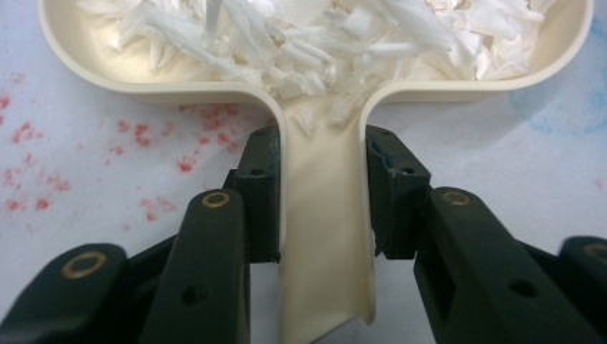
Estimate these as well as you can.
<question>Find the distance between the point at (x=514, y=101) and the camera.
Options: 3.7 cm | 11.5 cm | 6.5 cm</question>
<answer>11.5 cm</answer>
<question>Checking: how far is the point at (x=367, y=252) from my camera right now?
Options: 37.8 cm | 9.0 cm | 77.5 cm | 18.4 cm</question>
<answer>9.0 cm</answer>
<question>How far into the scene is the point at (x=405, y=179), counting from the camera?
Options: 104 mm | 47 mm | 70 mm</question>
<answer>70 mm</answer>
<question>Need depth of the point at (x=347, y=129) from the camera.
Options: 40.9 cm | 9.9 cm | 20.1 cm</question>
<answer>9.9 cm</answer>
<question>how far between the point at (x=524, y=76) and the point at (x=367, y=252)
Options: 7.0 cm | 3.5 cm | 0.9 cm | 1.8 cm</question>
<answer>7.0 cm</answer>
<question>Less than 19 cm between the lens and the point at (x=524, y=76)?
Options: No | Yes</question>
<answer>Yes</answer>
